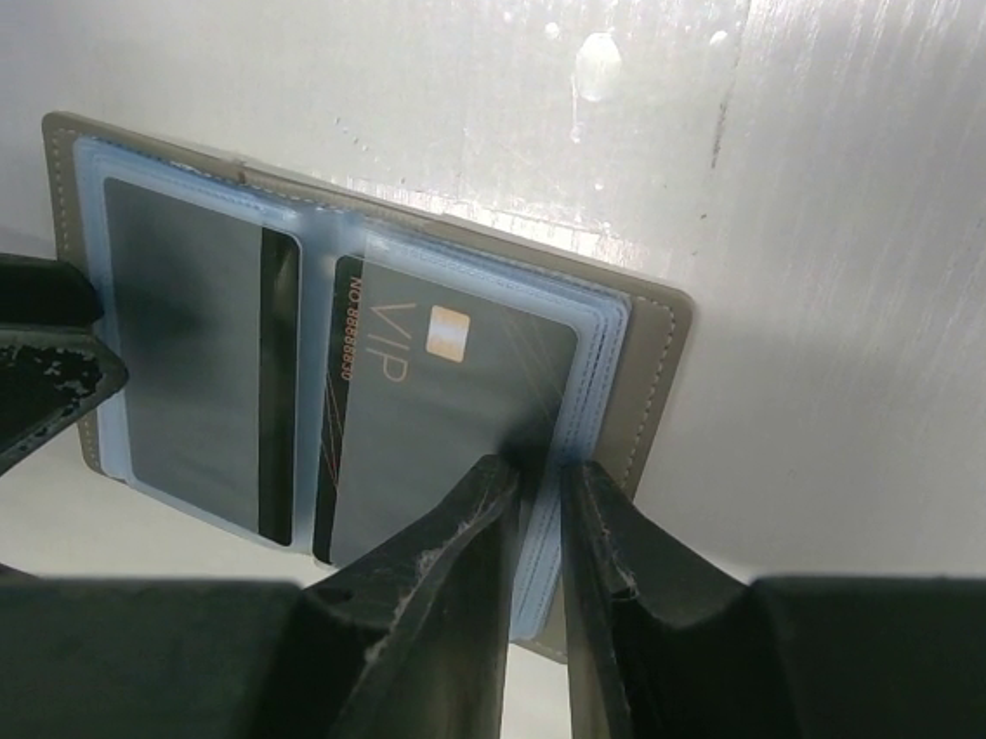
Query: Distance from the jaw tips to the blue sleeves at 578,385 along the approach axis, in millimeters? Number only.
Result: 10
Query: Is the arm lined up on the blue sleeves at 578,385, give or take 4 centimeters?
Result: yes
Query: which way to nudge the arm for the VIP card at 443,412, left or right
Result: left
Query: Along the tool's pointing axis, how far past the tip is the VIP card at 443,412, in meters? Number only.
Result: 0.012
